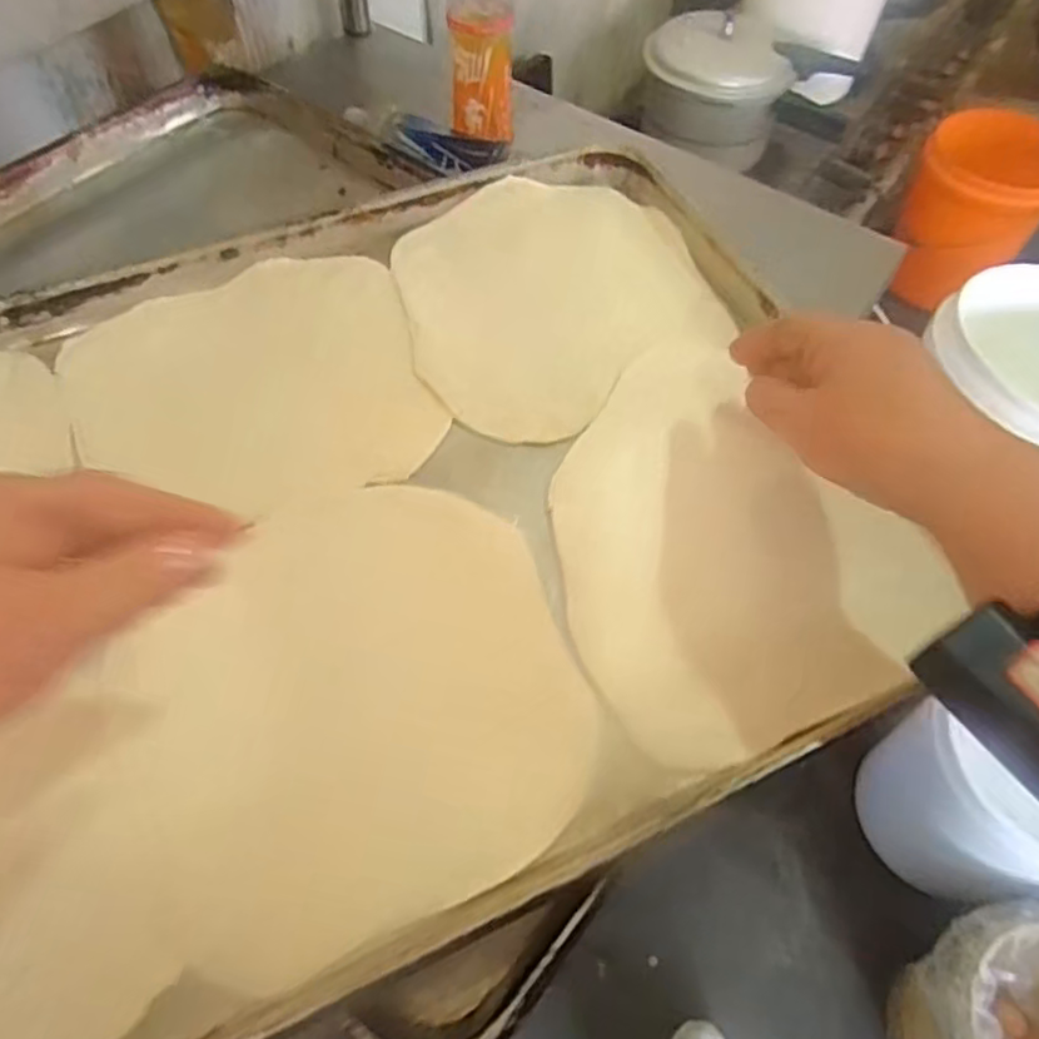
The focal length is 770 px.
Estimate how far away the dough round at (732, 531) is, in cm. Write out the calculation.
Edge pixels: (608, 399), (907, 679)
True size ~ 20.2 cm
Size in the image = sqrt((907 - 608)**2 + (679 - 399)**2) = 410 px
Depth = focal length * true size / size in the image = 770 * 20.2 / 410 = 37.9 cm
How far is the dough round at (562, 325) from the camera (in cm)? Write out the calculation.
Edge pixels: (420, 377), (673, 224)
True size ~ 18.0 cm
Size in the image = sqrt((673 - 420)**2 + (377 - 224)**2) = 296 px
Depth = focal length * true size / size in the image = 770 * 18.0 / 296 = 46.8 cm
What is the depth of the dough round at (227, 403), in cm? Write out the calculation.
Edge pixels: (74, 440), (411, 351)
True size ~ 19.3 cm
Size in the image = sqrt((411 - 74)**2 + (440 - 351)**2) = 349 px
Depth = focal length * true size / size in the image = 770 * 19.3 / 349 = 42.6 cm
